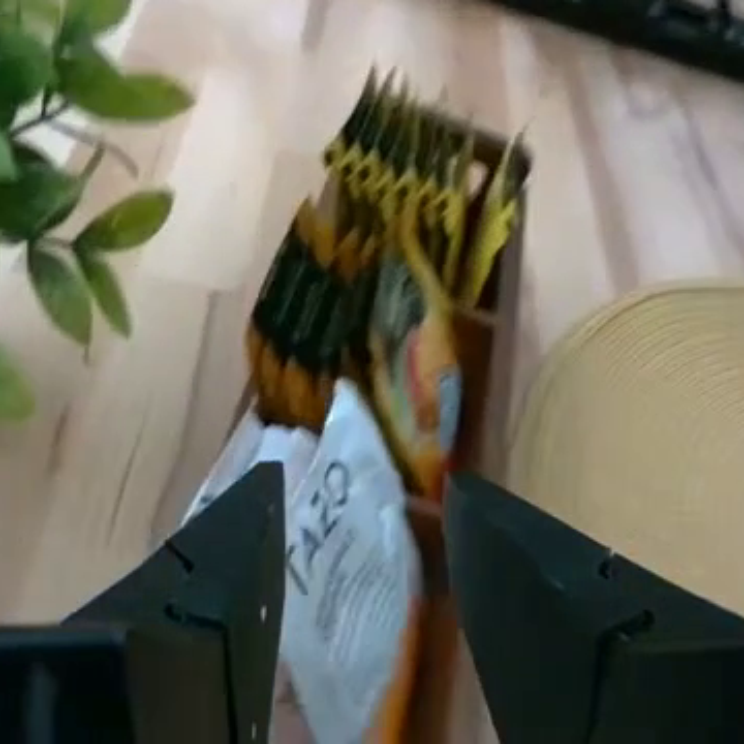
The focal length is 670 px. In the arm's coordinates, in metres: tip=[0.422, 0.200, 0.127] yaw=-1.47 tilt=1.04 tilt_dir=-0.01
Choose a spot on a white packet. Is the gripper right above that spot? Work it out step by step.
White packet: at (352, 550)
Going straight down, the gripper lands at: (324, 596)
Error right in the picture ≈ 0.007 m
Error up in the picture ≈ 0.011 m
Picture right, in the arm's axes = (cos(yaw), sin(yaw)) = (cos(-1.47), sin(-1.47)) = (0.101, -0.995)
Picture up, in the arm's axes = (-sin(yaw), cos(yaw)) = (0.995, 0.101)
Move = error right × picture right + error up × picture up = 0.007 × (0.101, -0.995) + 0.011 × (0.995, 0.101) = (0.012, -0.006) m
Target = tip + move = (0.422, 0.200) + (0.012, -0.006) = (0.434, 0.194) m
Length of the move = √(0.012² + (-0.006)²) = 0.013 m
Lined up (within 0.02 m)? 0.013 < 0.02, so yes
